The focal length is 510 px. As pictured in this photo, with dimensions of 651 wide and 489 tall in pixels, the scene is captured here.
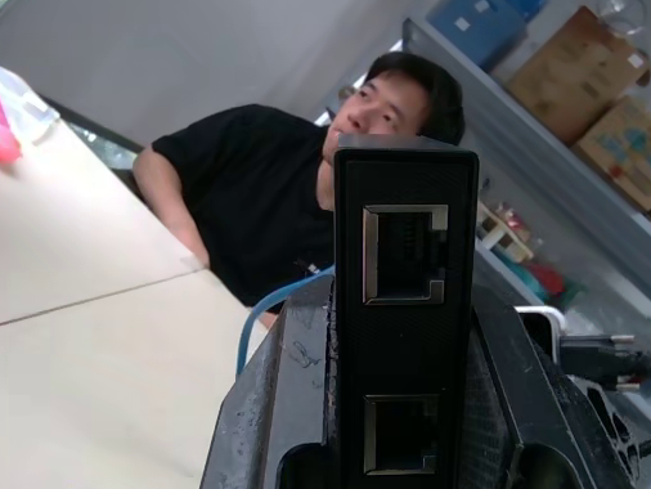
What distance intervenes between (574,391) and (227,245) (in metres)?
0.899

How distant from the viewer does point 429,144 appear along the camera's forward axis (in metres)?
0.083

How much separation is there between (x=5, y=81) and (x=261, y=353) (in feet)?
2.345

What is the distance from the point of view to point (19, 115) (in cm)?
58.3

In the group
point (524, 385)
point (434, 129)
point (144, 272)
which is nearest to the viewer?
point (524, 385)

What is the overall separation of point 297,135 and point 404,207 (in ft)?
3.083

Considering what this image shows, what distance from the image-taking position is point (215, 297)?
0.660 metres

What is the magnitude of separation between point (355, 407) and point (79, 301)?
374 mm

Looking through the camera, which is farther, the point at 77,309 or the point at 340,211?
the point at 77,309

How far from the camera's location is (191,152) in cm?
94.2

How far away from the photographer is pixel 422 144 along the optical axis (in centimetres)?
8.2

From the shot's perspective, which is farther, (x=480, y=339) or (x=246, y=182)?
(x=246, y=182)

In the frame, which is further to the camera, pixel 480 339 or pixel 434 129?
pixel 434 129

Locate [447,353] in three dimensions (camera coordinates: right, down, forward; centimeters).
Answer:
(1.8, 1.6, 7.5)

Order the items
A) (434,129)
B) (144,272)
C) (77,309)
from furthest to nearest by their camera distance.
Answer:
1. (434,129)
2. (144,272)
3. (77,309)

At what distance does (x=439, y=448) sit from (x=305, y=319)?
0.028m

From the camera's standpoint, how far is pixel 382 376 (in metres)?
0.075

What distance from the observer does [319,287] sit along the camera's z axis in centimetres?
8.9

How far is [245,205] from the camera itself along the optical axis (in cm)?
95.0

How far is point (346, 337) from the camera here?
7.5 centimetres

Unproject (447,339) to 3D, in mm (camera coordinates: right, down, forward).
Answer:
(18, 14, 75)

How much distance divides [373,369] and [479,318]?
0.70 inches

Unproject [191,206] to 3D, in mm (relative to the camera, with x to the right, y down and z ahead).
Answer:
(-253, -71, 965)
